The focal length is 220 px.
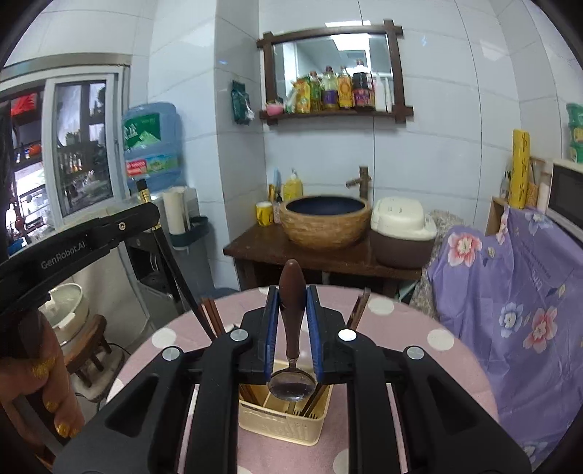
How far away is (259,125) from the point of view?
1.104 meters

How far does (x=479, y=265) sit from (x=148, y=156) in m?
1.270

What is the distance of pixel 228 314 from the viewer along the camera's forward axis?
0.544 meters

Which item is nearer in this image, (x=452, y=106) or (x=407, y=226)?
(x=407, y=226)

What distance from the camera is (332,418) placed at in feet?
0.910

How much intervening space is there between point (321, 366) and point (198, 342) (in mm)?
490

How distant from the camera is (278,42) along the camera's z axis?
2.897 feet

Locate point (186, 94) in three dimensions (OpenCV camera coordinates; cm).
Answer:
(-47.6, -63.1, 78.1)

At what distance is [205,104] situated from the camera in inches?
30.39

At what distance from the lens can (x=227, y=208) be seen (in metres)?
0.955

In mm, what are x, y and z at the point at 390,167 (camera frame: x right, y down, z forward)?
(486, -333, 997)

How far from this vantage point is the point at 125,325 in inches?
34.90

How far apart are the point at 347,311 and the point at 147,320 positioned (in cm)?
114.2

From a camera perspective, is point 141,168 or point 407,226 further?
point 141,168

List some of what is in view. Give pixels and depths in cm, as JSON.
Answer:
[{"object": "spoon", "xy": [292, 339], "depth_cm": 12.3}, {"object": "holder", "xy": [281, 419], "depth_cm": 18.8}]

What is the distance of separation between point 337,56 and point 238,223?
39.42 inches

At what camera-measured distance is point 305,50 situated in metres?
0.889

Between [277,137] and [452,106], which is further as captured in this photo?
[277,137]
